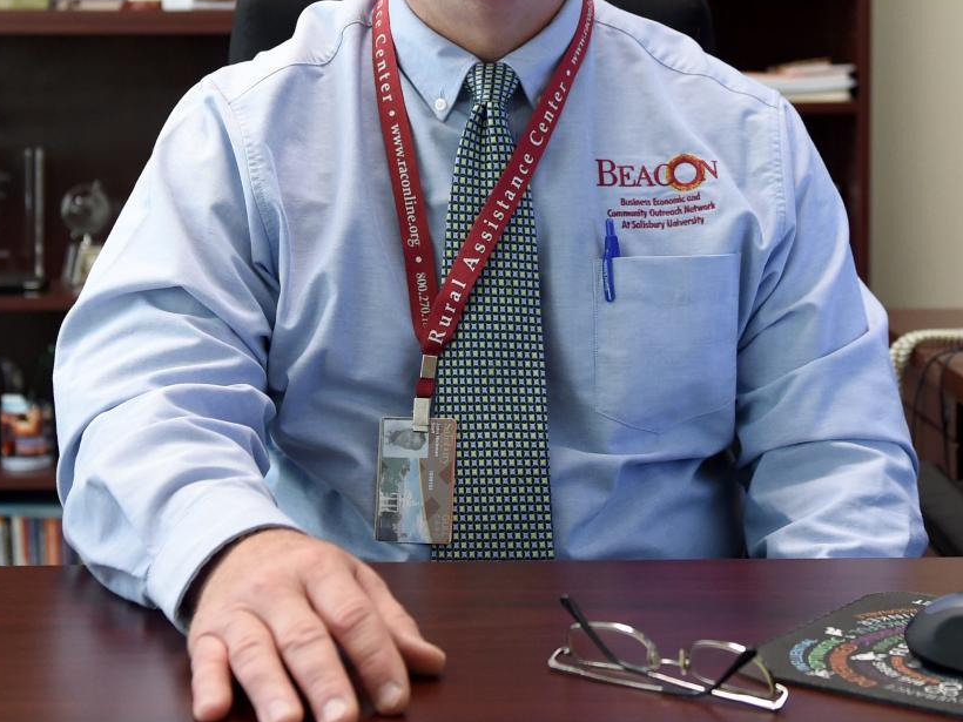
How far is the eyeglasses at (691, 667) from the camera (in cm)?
82.0
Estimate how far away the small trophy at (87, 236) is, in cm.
351.0
